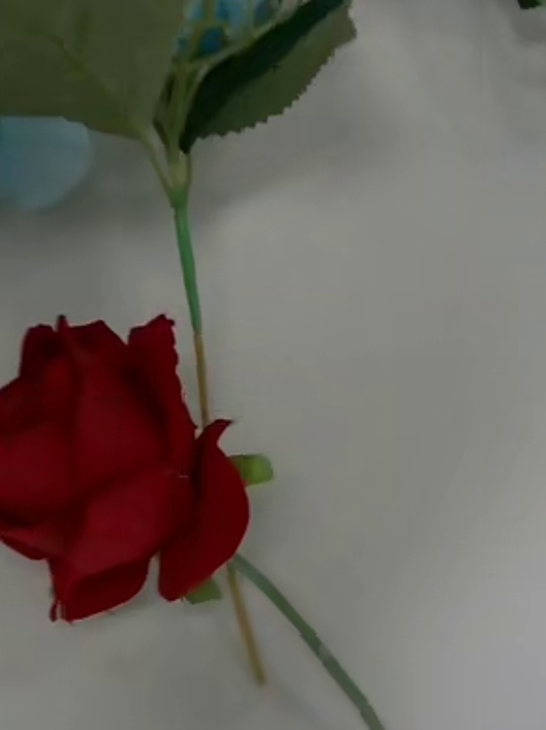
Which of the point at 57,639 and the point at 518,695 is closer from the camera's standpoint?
the point at 57,639

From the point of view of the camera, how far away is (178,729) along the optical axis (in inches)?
10.10

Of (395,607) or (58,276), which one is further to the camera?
(395,607)

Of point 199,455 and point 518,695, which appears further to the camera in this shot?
point 518,695

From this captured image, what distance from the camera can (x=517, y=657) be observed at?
1.065ft

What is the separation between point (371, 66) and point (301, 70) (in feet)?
0.121

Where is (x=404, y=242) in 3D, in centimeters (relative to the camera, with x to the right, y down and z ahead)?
(5.4, -5.1, 31.3)

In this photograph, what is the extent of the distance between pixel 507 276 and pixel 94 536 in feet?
0.745

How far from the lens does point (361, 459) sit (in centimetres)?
29.7

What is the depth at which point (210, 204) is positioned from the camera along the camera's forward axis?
27.6cm

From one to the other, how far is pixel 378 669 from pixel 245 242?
17.8 centimetres

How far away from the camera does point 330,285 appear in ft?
0.971

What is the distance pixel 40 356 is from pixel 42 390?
0.080ft

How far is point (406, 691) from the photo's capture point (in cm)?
29.9

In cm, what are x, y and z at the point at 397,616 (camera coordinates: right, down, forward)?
(5.0, 10.3, 30.0)

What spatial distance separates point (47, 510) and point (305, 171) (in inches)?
6.80

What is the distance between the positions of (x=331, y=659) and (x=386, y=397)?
0.106 metres

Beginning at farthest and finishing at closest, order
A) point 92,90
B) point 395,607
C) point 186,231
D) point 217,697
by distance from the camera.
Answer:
point 395,607 > point 217,697 > point 186,231 > point 92,90

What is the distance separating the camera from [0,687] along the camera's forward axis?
23.2 centimetres

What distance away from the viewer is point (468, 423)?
1.052 ft

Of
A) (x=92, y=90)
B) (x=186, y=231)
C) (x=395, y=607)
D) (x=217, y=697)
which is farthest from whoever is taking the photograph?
(x=395, y=607)

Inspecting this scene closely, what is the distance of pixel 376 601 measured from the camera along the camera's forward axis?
0.296 meters

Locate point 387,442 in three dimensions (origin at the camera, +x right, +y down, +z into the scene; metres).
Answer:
(0.046, 0.032, 0.303)
